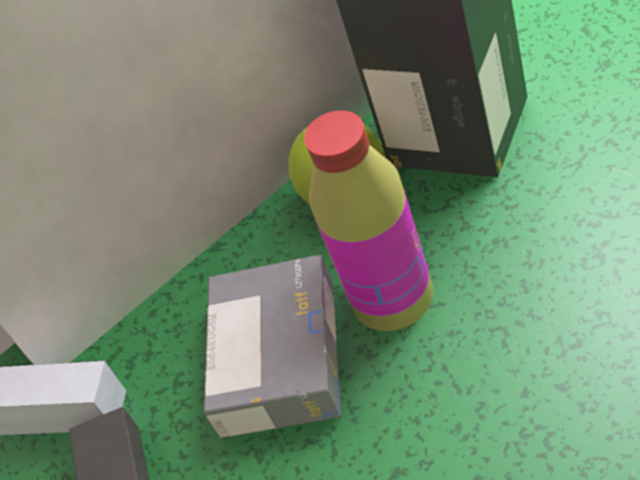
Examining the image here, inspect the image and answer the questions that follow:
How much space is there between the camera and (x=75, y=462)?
0.597m

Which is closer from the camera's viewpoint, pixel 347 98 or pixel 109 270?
pixel 109 270

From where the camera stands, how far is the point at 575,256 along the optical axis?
24.67 inches

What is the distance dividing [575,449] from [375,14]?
25.4 centimetres

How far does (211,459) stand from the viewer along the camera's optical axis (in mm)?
605

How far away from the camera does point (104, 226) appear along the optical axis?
641mm

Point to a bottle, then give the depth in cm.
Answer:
[366,224], 55.8 cm

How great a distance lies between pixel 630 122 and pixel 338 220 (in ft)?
0.746

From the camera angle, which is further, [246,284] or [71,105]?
[246,284]

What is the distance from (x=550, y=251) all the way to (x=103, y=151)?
0.852 feet

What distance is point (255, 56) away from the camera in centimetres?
65.4

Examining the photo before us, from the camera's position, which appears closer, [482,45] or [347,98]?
[482,45]

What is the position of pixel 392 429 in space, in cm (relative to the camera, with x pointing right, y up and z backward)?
(3.9, -10.1, -58.7)

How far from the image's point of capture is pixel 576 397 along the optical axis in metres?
0.570

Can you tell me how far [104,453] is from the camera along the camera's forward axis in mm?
595

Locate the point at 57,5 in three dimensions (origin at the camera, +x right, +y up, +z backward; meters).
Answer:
(-0.131, 0.117, -0.551)

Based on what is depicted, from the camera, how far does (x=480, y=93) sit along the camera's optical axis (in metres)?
0.625

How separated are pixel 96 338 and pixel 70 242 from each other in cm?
7.8
